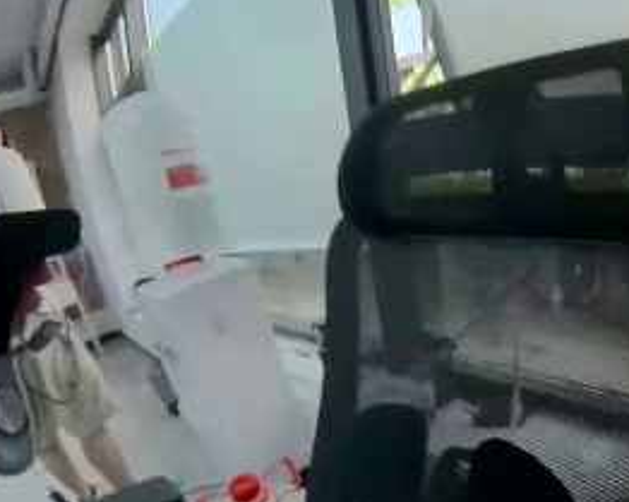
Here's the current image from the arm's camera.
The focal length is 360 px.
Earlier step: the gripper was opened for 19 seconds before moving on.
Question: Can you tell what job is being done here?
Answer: No clear task can be made out, as the view is blurry and just shows a room with someone standing at the left.

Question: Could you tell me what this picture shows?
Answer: It is a tilted, blurry view of a bright room with a black mesh-backed chair on the right, a tall white object with red markings by the windows, and a person in light shorts on the left.

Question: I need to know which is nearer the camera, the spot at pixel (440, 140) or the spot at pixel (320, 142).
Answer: spot at pixel (440, 140)

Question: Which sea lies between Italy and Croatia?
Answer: The Adriatic Sea lies between Italy and Croatia.

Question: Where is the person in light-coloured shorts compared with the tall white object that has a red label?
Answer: The person is to the left of the tall white object.

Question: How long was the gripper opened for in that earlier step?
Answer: 19 seconds

